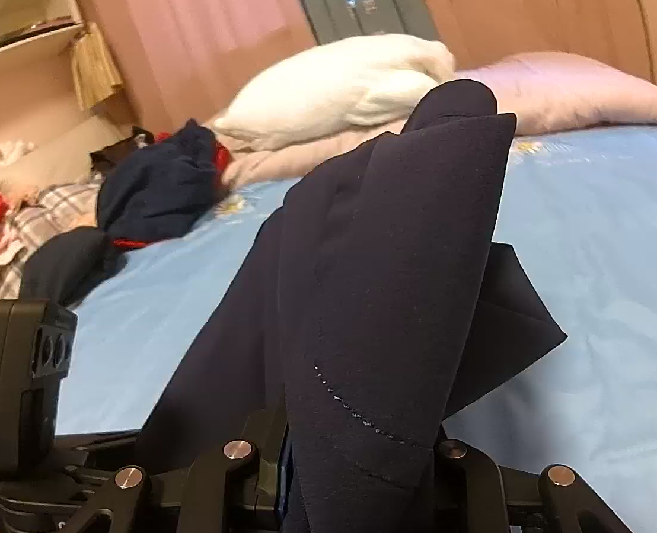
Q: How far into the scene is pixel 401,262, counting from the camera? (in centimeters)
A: 7.3 cm
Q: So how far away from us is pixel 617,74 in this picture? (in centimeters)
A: 48.4 cm
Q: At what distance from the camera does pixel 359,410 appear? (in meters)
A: 0.067 m
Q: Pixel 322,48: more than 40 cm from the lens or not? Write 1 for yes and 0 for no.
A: 1
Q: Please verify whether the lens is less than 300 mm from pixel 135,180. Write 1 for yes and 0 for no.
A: 0
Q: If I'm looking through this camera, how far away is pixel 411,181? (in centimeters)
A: 7.8 cm
